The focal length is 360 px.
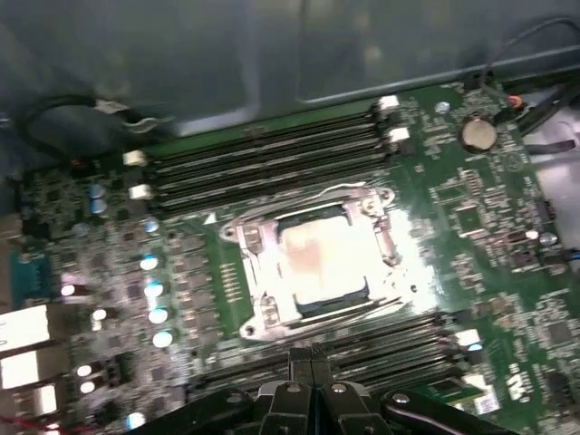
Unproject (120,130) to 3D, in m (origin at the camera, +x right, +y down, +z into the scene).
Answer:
(-0.091, -0.050, 0.194)

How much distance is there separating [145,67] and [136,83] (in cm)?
1.3

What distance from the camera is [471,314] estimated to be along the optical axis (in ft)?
0.659

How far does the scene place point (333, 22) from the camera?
0.154 meters

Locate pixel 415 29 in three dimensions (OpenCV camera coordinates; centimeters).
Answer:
(6.1, -9.3, 17.2)

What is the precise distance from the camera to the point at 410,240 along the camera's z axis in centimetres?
20.8

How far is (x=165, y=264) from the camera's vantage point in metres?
0.202

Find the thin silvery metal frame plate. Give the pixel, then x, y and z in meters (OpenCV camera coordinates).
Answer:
(258, 263), at (-0.016, 0.023, 0.198)

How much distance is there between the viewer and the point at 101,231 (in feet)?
0.669

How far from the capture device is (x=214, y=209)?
208 mm

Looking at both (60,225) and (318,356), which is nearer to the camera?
(318,356)

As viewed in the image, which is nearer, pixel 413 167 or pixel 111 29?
pixel 111 29

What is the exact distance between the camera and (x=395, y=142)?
205 millimetres

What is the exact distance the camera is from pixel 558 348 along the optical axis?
0.654ft

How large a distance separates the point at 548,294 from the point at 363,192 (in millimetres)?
121

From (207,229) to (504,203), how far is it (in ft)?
0.580

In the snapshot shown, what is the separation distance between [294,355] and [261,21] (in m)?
0.136

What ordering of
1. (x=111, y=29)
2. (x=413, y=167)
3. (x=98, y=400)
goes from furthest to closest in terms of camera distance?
(x=413, y=167) > (x=98, y=400) > (x=111, y=29)
